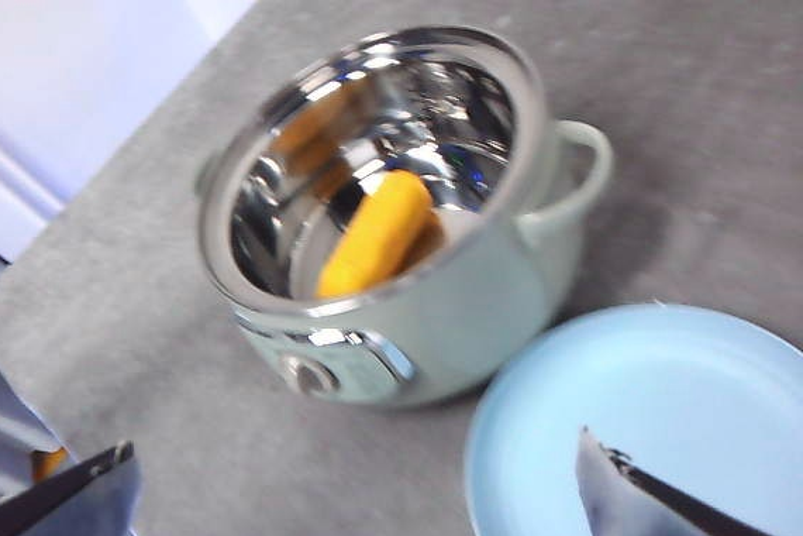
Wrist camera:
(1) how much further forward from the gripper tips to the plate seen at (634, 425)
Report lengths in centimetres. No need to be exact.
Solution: 21 cm
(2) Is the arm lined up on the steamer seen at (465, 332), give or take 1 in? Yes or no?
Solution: No
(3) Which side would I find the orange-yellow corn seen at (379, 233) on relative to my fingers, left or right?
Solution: Right
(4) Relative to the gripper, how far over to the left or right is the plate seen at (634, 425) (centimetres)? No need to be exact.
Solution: 16 cm to the right
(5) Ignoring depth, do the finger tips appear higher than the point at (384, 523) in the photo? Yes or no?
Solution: Yes
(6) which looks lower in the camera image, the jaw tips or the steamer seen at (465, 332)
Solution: The jaw tips
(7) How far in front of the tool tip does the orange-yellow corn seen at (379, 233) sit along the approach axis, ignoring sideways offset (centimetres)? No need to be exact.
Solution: 31 cm
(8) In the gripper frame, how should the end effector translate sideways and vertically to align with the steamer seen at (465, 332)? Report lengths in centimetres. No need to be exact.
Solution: 6 cm to the right; 6 cm down
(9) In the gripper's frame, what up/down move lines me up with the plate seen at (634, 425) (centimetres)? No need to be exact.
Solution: 11 cm down
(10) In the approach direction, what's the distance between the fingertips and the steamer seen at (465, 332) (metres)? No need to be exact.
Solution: 0.23 m
